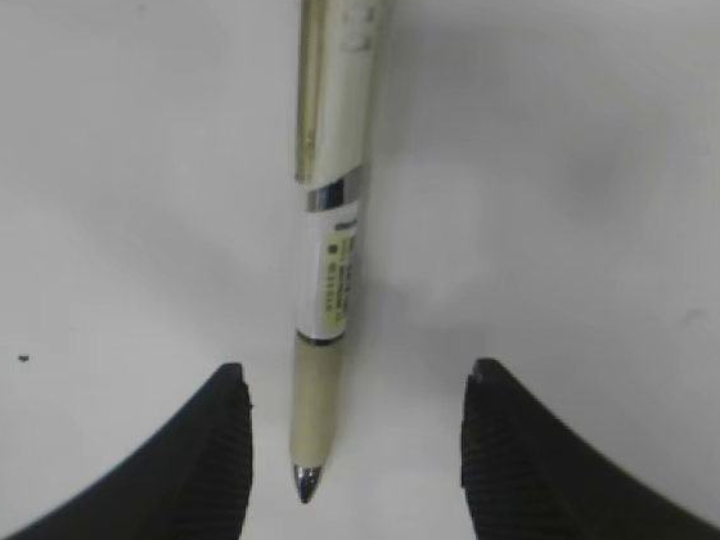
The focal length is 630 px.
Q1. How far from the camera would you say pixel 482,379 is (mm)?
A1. roughly 109 millimeters

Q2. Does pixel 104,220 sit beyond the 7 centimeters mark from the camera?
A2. yes

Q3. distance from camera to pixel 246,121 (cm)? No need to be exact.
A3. roughly 13 centimeters

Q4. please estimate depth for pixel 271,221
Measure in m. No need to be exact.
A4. roughly 0.14 meters

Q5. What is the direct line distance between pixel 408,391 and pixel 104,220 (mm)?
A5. roughly 86 millimeters

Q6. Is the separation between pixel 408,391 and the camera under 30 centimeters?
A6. yes

